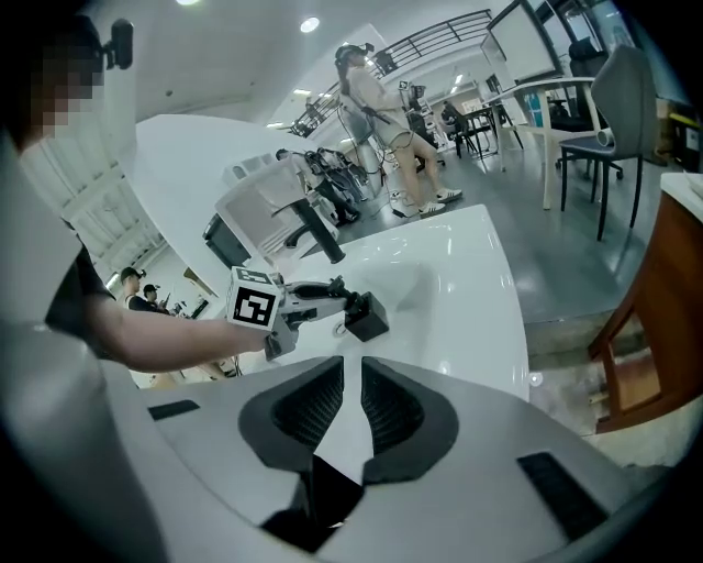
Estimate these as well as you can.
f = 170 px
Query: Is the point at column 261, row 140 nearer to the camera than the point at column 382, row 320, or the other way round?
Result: point at column 382, row 320
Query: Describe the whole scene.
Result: A fisheye view from a gripper shows a bright indoor workspace with a glossy white table, where a person's arm is beside a device bearing a black-and-white square marker. Another person wearing headgear stands farther back, with chairs, tables and more people around the room. A railing runs along an upper level in the background.
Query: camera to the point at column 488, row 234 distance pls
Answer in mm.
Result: 208
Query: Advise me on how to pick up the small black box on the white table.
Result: Grip it gently by two opposite sides and lift it straight up, keeping it level.
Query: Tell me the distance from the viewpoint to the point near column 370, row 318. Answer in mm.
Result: 305
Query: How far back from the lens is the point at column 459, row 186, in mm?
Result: 1539
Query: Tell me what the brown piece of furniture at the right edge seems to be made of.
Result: It seems to be made of wood, with a lighter top.
